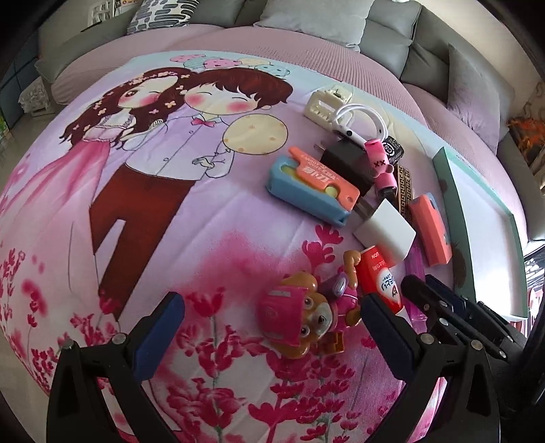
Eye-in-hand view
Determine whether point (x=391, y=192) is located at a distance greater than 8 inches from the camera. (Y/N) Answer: N.
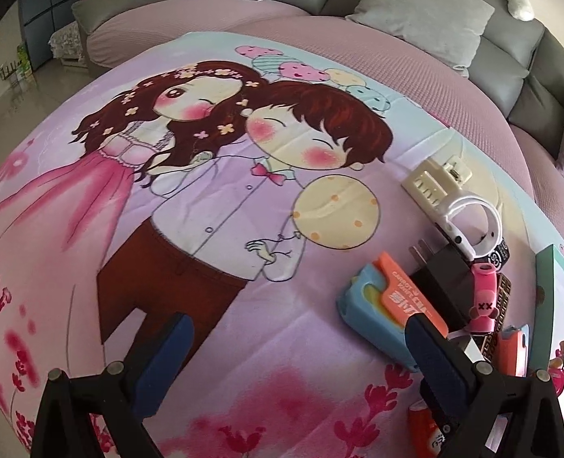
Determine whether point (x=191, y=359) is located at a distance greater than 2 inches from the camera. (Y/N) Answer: Y.
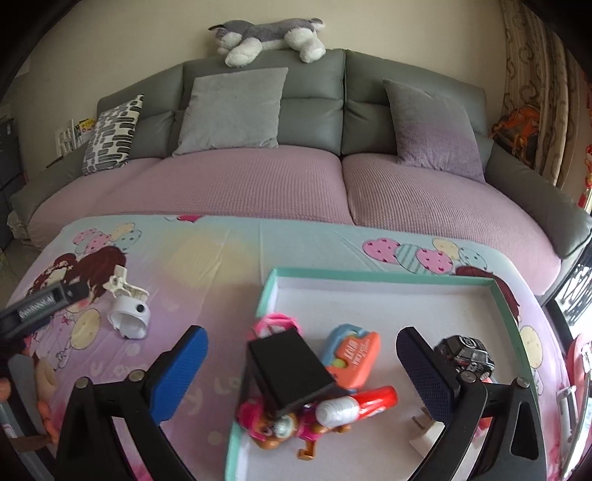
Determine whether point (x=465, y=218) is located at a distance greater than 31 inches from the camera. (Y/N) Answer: N.
